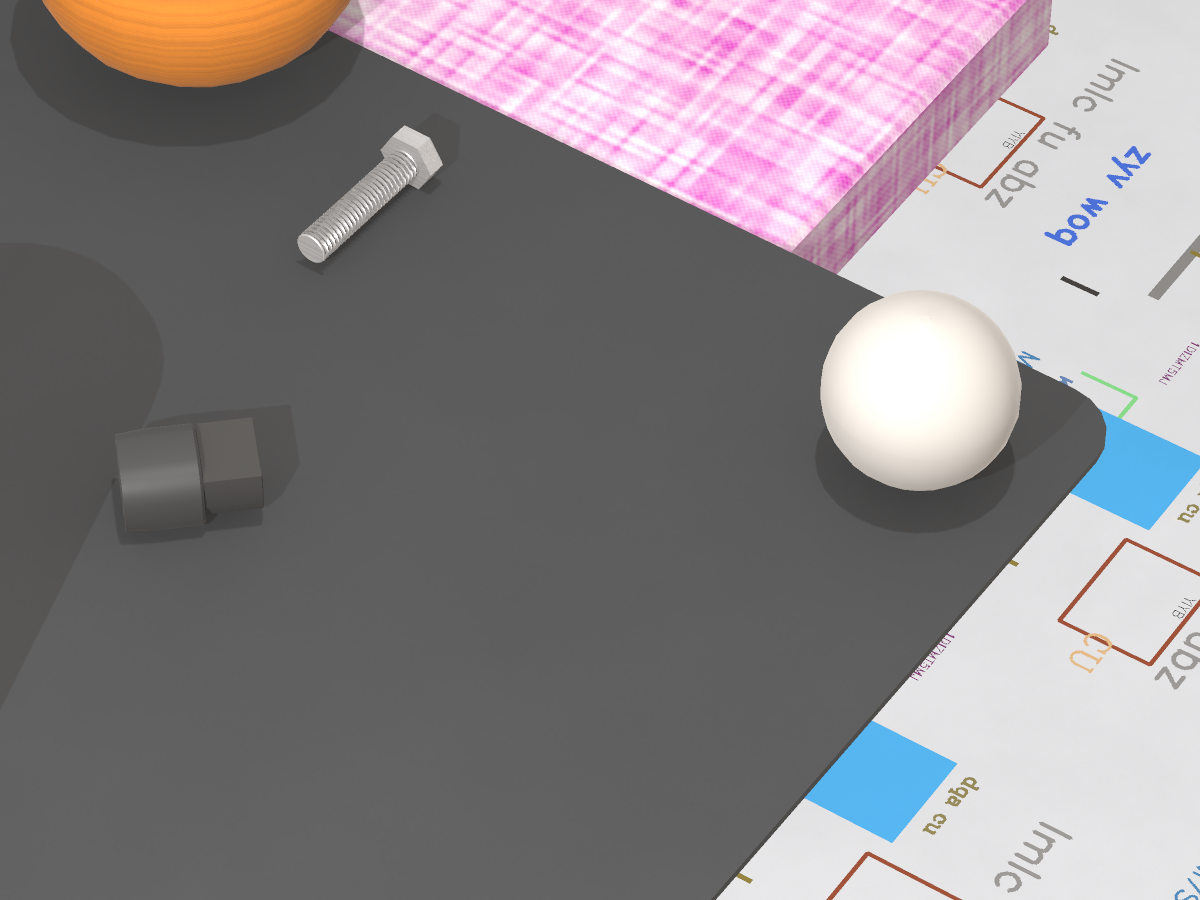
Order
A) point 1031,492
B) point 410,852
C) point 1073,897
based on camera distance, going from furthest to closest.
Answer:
point 1073,897, point 1031,492, point 410,852

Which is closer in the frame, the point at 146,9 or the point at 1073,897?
the point at 146,9

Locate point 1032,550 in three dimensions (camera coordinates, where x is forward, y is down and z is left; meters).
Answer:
(2.028, 0.040, -0.171)

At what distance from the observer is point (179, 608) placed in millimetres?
1080

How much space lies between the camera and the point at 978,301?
2124mm

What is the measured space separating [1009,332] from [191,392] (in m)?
1.021

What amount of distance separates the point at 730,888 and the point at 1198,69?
50.0 cm

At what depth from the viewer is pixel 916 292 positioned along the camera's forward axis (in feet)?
3.578

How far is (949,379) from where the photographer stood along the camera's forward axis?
1.075 m

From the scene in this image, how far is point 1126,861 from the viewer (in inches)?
75.57

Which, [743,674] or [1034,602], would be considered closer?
[743,674]

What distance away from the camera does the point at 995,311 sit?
2.120 metres

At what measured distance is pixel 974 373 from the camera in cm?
107.7

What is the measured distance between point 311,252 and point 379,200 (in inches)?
0.83

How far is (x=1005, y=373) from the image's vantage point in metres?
1.083

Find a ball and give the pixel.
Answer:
(920, 390)

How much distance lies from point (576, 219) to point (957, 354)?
0.122 metres

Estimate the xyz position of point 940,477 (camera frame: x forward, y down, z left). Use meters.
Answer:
(1.085, 0.006, -0.072)
